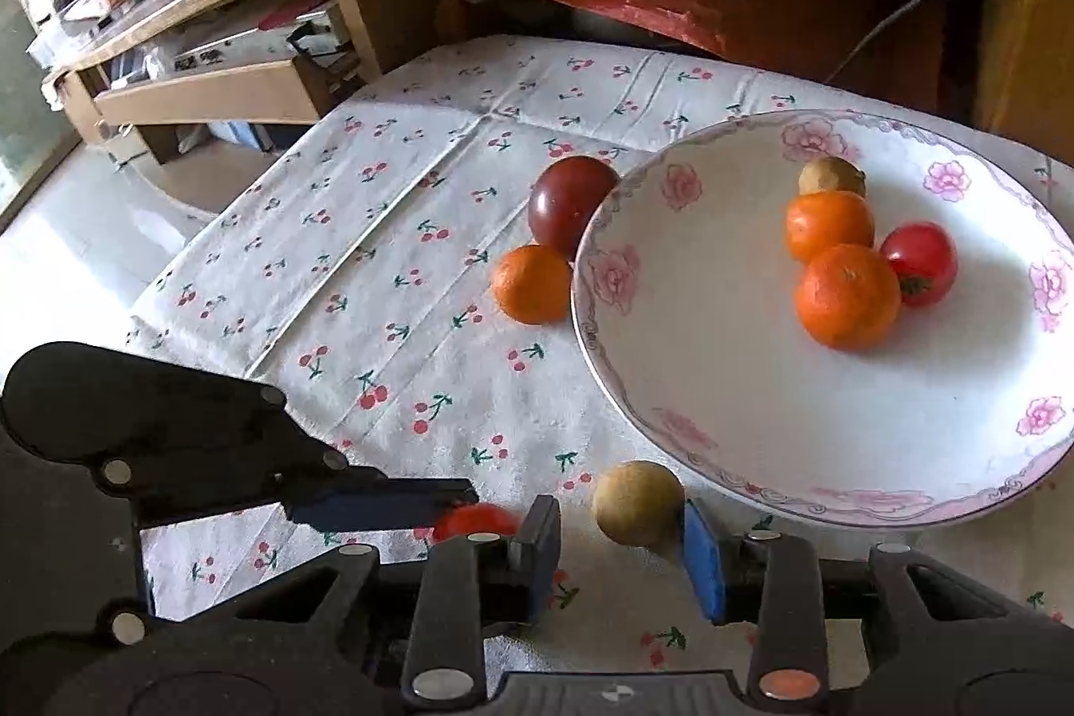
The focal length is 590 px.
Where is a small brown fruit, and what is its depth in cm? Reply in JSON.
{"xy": [639, 504], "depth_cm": 15.2}
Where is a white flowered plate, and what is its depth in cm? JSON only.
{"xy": [858, 508], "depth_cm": 13.8}
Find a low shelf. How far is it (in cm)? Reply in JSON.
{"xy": [204, 85], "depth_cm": 38.5}
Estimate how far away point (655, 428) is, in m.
0.15
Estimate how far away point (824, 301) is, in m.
0.17
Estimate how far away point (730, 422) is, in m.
0.18
